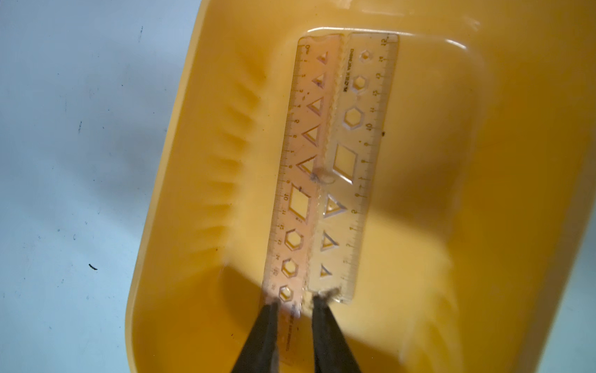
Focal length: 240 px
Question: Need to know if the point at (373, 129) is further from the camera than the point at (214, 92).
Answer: yep

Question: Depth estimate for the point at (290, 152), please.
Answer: 16.1 centimetres

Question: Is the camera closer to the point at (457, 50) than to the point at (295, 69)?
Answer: yep

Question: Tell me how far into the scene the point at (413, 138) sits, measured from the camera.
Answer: 13.9 centimetres

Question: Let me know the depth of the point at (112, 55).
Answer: 22.9 centimetres

